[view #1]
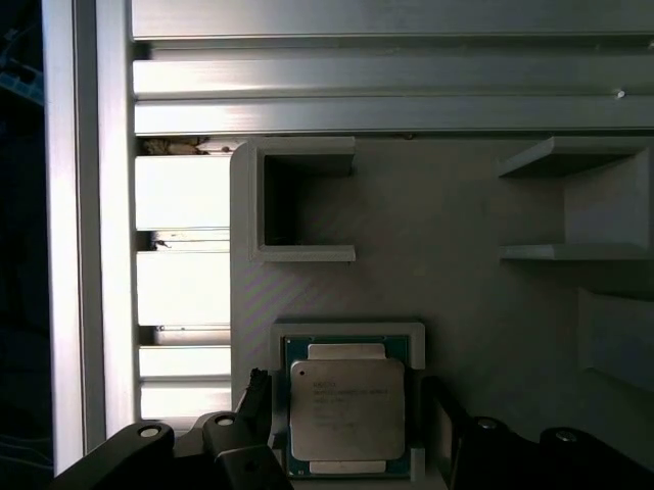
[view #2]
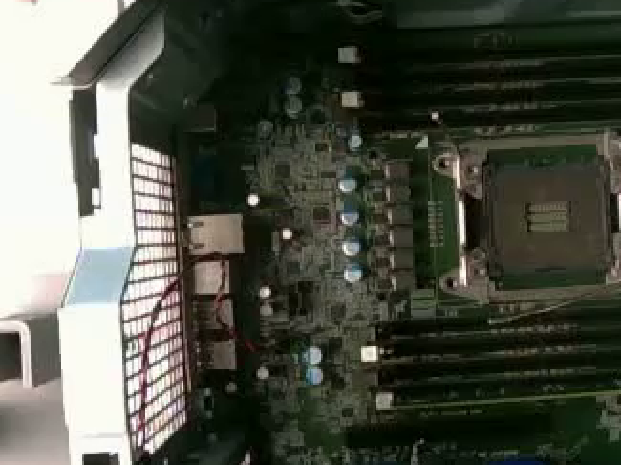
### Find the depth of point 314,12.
0.327 m

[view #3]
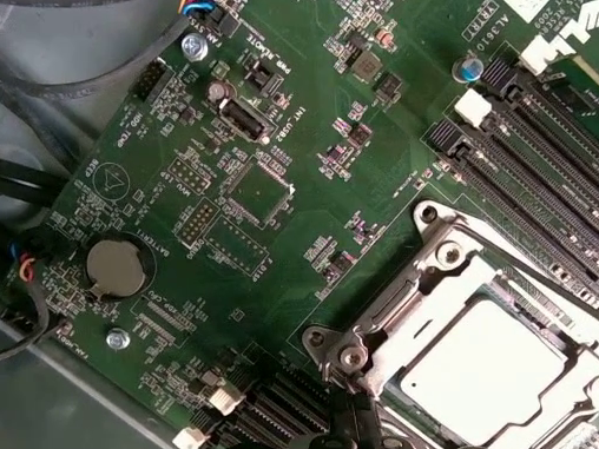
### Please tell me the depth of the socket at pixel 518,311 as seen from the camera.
0.149 m

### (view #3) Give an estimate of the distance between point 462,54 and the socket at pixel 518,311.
0.084 m

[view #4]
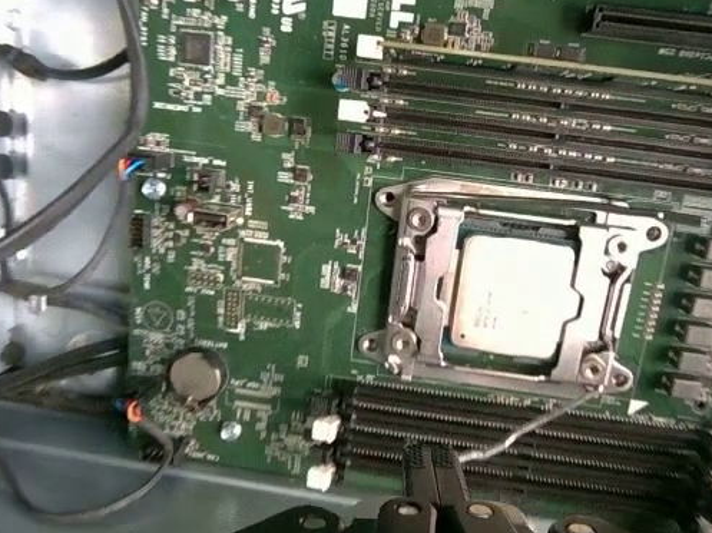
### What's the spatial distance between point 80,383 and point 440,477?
0.193 m

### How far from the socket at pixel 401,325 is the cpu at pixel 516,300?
0.043 m

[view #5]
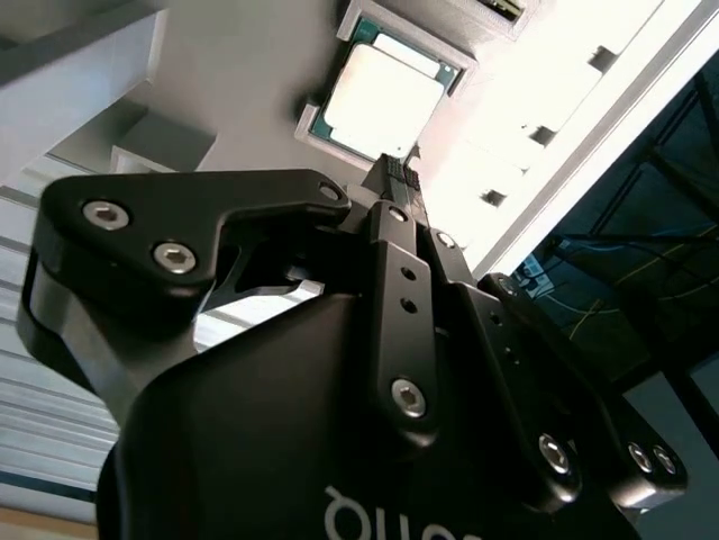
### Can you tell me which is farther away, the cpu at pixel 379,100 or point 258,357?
The cpu at pixel 379,100

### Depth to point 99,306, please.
0.073 m

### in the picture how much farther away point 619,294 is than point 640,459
1.262 m

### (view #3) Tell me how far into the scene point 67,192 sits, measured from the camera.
0.163 m

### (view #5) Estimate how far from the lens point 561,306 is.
1.398 m

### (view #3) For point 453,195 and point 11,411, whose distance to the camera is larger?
Point 11,411

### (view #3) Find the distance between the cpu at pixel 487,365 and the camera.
0.149 m

